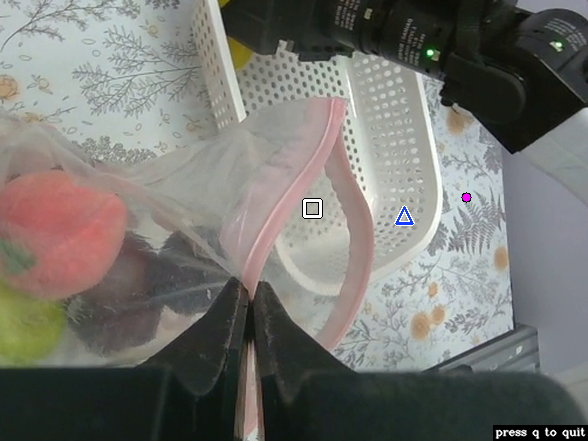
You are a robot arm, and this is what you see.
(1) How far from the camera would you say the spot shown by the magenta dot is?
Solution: Roughly 0.715 meters.
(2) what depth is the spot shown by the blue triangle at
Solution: Roughly 0.551 meters.
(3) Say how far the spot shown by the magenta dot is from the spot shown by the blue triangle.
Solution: Roughly 0.211 meters.
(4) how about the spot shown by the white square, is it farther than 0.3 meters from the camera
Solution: Yes.
